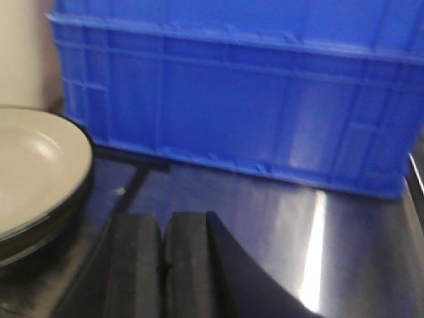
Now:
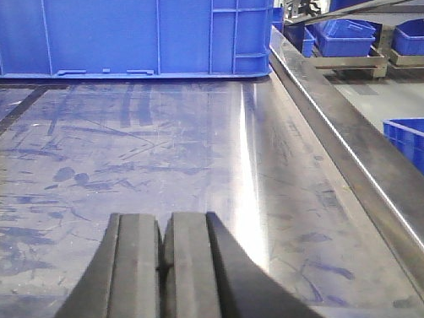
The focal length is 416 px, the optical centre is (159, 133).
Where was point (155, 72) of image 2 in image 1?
[267, 170]
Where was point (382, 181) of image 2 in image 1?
out of view
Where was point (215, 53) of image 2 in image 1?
[342, 164]
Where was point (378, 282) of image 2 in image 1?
out of view
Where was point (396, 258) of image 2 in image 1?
out of view
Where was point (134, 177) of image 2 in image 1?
out of view
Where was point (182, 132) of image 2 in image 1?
hidden
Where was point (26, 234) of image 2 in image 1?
out of view
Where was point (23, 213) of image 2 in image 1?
out of view
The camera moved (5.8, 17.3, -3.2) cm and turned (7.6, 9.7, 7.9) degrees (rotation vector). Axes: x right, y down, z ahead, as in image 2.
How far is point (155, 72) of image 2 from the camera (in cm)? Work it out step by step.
Same point in image 1: (267, 170)
Lens distortion: small
Corrected for the turn = (267, 170) rotated by (-7.6, -9.7, -7.9) degrees = (203, 214)
Parallax in y = 214 − 72 = 142 px
Pixels from centre = 214 − 133 = 81 px
Depth = (focal length × move down − pixels from centre × move ahead) ÷ parallax = (416 × 17.3 − 81 × (-3.2)) ÷ 142 = (7196.8 − (-259.2)) ÷ 142 = 7456 ÷ 142 = 52.5 cm
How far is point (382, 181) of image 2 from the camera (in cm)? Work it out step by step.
Same point in image 1: out of view, so can't triangulate
Depth by eye ≈ 27.6 cm
